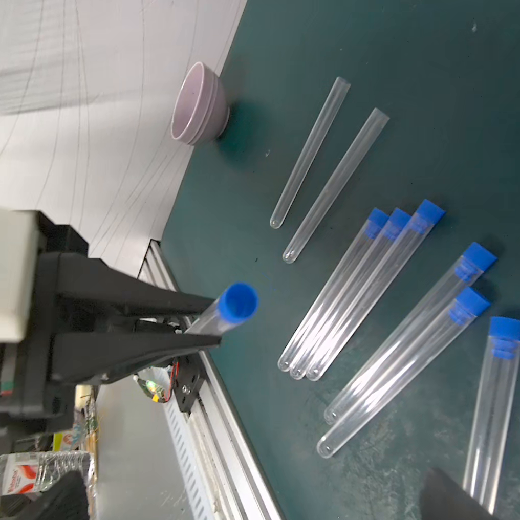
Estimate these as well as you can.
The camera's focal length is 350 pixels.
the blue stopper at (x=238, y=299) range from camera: 15cm.
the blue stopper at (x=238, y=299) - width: 2cm.
